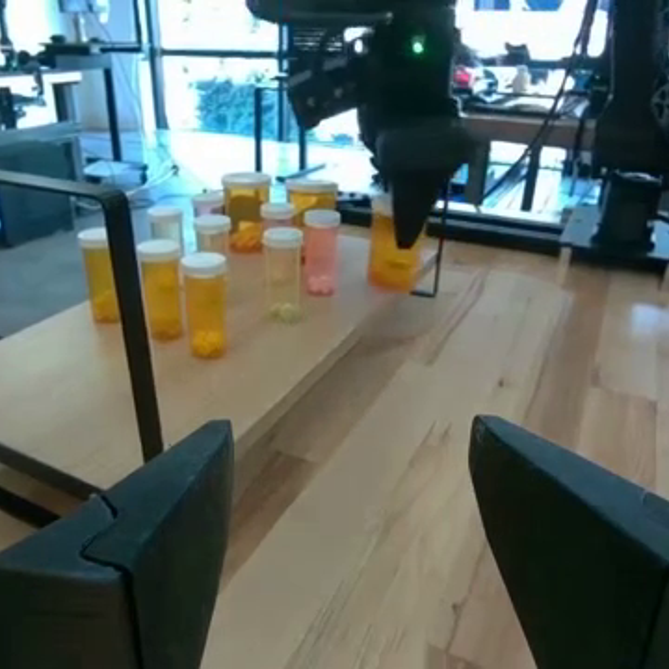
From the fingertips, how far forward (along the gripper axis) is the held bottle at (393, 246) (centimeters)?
37.8 cm

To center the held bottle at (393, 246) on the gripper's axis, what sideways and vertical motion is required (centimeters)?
Right: 6.6 cm, down: 3.8 cm

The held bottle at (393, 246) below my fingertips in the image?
No

